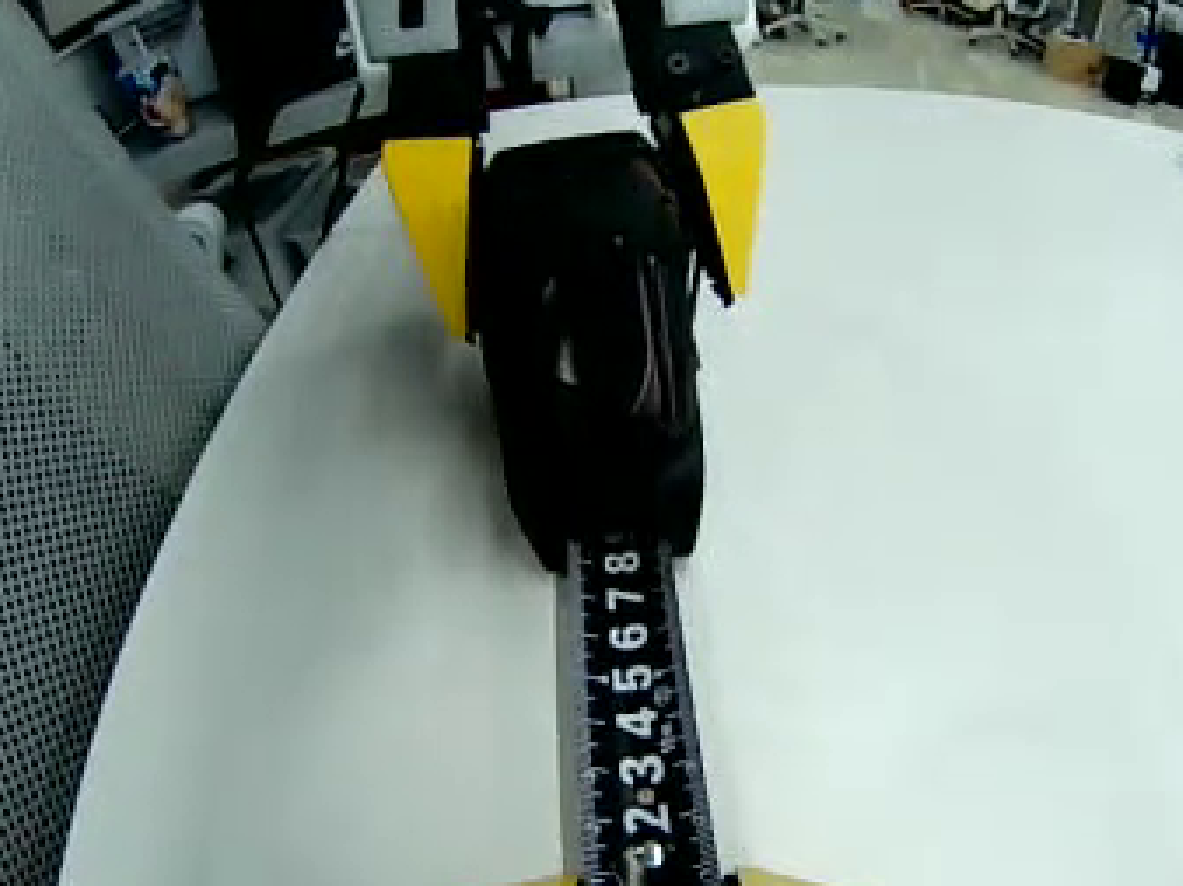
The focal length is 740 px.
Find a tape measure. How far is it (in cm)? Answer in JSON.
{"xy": [631, 719], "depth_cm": 13.9}
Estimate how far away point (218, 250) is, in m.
0.99
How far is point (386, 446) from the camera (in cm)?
21.5
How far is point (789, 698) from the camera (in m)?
0.15
